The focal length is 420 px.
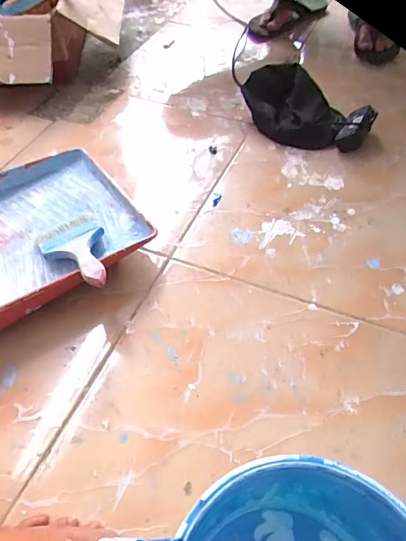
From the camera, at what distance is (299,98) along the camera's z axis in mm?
835

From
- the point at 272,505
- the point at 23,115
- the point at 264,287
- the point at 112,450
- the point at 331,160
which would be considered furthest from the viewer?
the point at 23,115

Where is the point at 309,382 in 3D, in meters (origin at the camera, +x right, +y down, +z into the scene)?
(0.136, 0.143, 0.542)

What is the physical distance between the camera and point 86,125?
0.906 meters

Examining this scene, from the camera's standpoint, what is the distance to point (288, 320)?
599mm

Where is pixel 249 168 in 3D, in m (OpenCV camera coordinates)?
(0.090, -0.195, 0.812)

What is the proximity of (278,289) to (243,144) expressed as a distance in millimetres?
363

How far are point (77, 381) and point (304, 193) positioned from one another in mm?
491

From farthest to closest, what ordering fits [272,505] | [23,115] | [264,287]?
[23,115]
[264,287]
[272,505]

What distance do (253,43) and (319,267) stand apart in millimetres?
799

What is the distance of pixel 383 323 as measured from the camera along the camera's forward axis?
23.22 inches

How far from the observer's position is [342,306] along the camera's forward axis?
1.992ft

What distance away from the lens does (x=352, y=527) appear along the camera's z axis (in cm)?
36.8

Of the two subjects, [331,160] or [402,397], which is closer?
[402,397]

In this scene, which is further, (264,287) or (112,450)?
(264,287)

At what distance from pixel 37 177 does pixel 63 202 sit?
79 mm

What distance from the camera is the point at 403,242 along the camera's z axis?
665 millimetres

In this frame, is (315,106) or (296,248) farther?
(315,106)

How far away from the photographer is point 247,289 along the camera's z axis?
2.073 feet

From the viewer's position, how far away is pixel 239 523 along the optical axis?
1.375 feet

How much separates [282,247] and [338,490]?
41.6 centimetres

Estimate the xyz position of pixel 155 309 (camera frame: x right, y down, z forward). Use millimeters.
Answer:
(-69, 56, 615)

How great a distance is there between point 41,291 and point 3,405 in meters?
0.148
